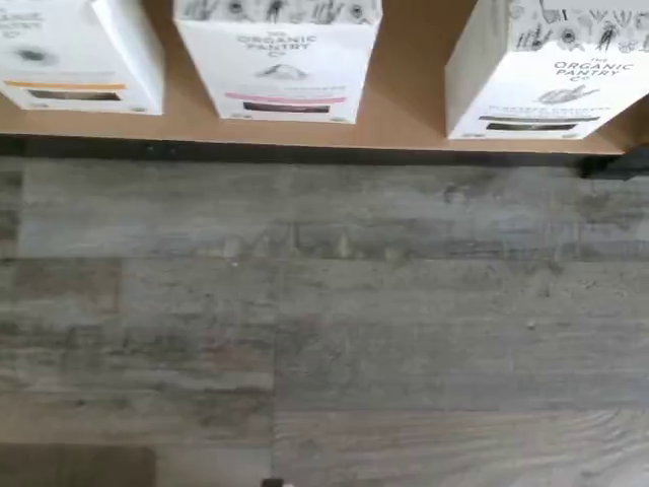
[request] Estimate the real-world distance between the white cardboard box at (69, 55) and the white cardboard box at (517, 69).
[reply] About 30.1 centimeters, straight-line.
